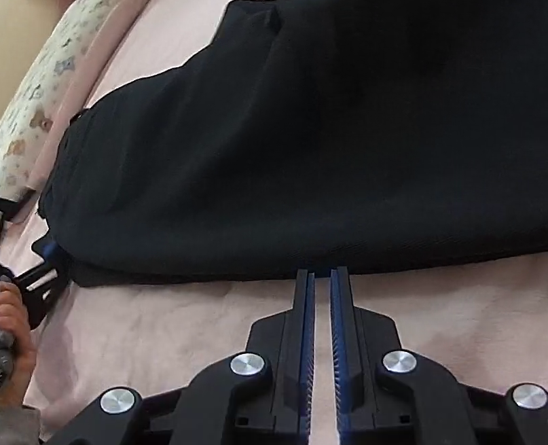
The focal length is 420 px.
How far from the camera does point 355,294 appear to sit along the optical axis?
174 mm

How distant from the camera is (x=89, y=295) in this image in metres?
0.343

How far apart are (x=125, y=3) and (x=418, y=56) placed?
2.498 ft

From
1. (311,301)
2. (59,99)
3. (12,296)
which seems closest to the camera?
(311,301)

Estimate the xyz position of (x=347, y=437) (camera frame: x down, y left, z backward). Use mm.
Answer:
(40, -12, -69)

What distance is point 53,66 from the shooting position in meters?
0.664

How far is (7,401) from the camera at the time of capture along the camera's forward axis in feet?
0.855

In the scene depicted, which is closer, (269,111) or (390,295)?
(390,295)

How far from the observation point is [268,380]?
82 millimetres

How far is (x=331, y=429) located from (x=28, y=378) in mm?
258

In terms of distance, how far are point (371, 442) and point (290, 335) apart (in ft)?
0.113

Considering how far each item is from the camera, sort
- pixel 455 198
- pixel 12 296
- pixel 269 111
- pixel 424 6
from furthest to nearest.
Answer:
pixel 12 296 > pixel 269 111 > pixel 424 6 > pixel 455 198

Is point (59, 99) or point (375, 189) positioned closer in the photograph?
point (375, 189)

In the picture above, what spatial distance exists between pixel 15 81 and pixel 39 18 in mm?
197

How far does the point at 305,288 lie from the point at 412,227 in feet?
0.204

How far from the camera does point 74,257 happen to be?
376 millimetres

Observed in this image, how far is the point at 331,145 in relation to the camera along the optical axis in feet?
0.711

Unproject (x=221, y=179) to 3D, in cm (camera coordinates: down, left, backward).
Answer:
(-2.7, 3.4, -26.7)

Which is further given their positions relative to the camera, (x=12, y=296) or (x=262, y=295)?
(x=12, y=296)

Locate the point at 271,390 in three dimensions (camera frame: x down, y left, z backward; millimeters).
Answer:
(34, 1, -81)

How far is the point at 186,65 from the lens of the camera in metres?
0.362

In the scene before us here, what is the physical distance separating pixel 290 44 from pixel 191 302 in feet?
0.517

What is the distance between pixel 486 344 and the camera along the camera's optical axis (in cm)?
12.8
